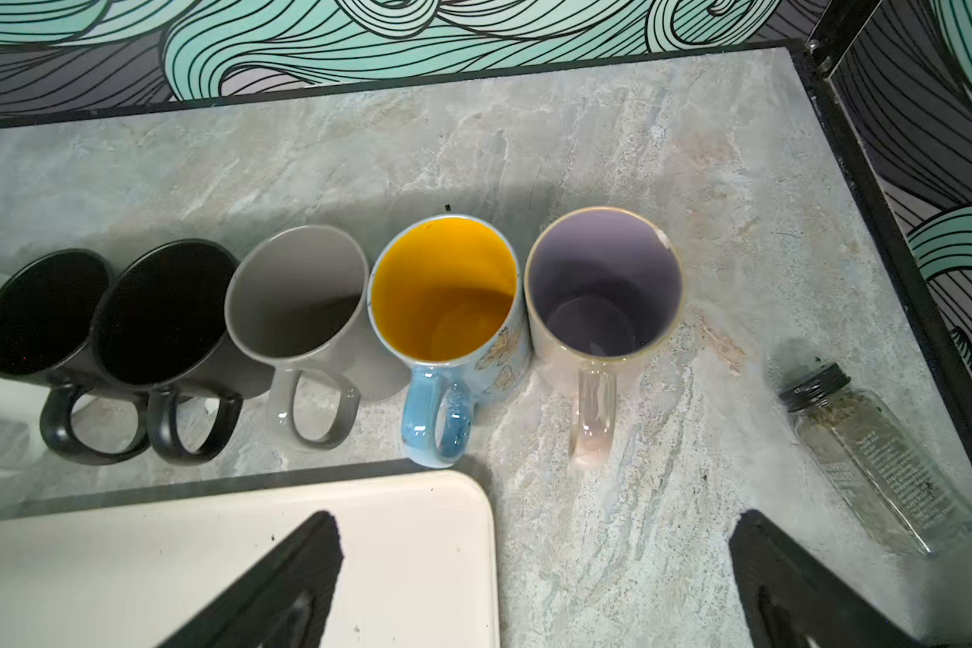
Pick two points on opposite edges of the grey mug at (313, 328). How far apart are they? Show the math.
True size ~ 12.1 cm
Edge pixels: (271, 237), (355, 418)
Size in pixels = sqrt((355 - 271)**2 + (418 - 237)**2) = 200 px
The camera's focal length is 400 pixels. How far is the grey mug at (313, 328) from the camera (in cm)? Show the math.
Depth = focal length * true size / size in pixels = 400 * 12.1 / 200 = 24.2 cm
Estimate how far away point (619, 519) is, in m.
0.272
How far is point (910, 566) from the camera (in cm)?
25.4
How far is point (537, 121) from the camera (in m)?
0.407
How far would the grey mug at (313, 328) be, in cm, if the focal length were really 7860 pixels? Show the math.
Depth = focal length * true size / size in pixels = 7860 * 12.1 / 200 = 475.5 cm
